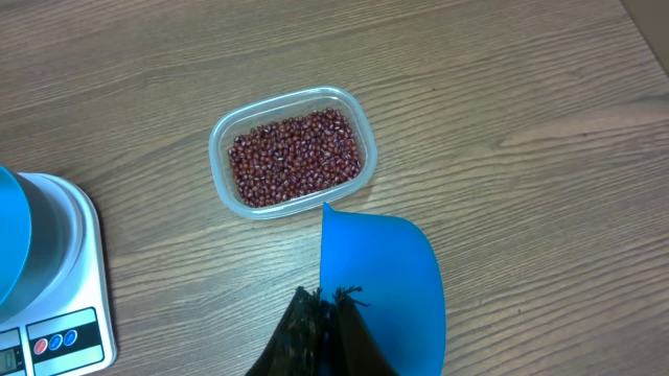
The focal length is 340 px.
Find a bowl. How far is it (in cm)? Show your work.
Position in the image: (296, 103)
Opposite edges: (213, 176), (370, 129)
Span in pixels = √((370 − 213)² + (176 − 129)²) = 164 px
Physical span ≈ 16.1 cm
Distance = focal length × physical span ÷ span in pixels = 340 × 16.1 ÷ 164 = 33.4 cm
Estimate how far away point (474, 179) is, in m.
0.41
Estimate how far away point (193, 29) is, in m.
0.45
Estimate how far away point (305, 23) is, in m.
0.46
